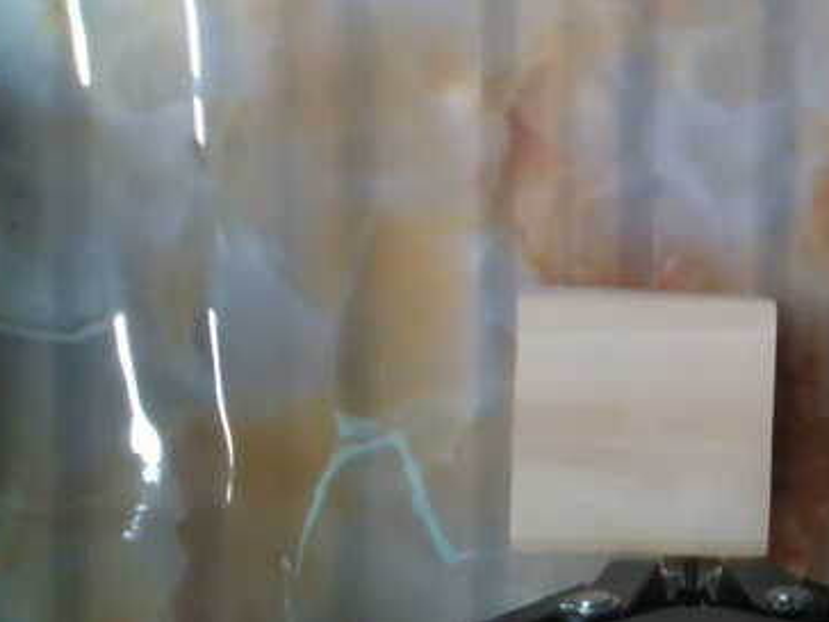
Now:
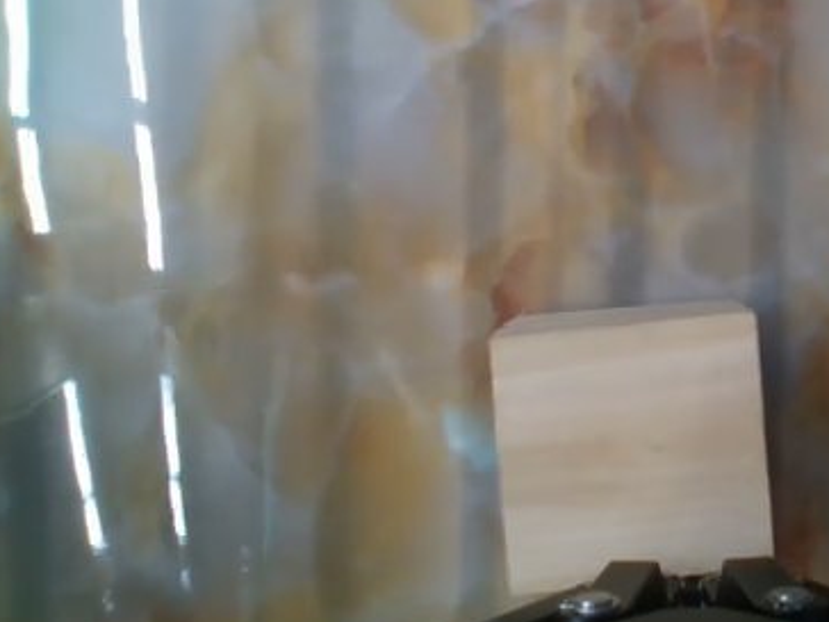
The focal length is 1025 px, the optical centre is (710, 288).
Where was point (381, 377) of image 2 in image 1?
[399, 191]
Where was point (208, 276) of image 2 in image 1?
[239, 90]
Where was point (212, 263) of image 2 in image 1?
[243, 77]
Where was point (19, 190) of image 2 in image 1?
[65, 9]
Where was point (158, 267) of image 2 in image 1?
[196, 77]
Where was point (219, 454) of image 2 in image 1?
[245, 261]
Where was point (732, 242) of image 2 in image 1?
[741, 68]
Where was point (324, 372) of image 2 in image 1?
[345, 185]
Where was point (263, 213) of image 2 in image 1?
[291, 30]
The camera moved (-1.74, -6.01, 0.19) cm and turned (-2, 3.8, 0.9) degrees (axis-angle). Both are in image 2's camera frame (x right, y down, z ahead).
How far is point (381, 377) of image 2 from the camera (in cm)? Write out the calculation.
Same point in image 1: (399, 191)
Lens distortion: small
Without the rotation = (399, 191) rotated by (2, -3.8, -0.9) degrees = (320, 158)
Shift in y = 158 - 377 = -219 px
Pixels from centre = 158 - 288 = -130 px
Depth = (focal length × move down - pixels from centre × move ahead) / shift = (1025 × (-6.01) - (-130) × 0.19) / (-219) = (-6160.25 - (-24.7)) / (-219) = -6135.55 / (-219) = 28.0 cm
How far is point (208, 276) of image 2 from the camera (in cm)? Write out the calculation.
Same point in image 1: (239, 90)
Lens distortion: small
Without the rotation = (239, 90) rotated by (2, -3.8, -0.9) degrees = (147, 53)
Shift in y = 53 - 276 = -223 px
Pixels from centre = 53 - 288 = -235 px
Depth = (focal length × move down - pixels from centre × move ahead) / shift = (1025 × (-6.01) - (-235) × 0.19) / (-223) = (-6160.25 - (-44.65)) / (-223) = -6115.6 / (-223) = 27.4 cm
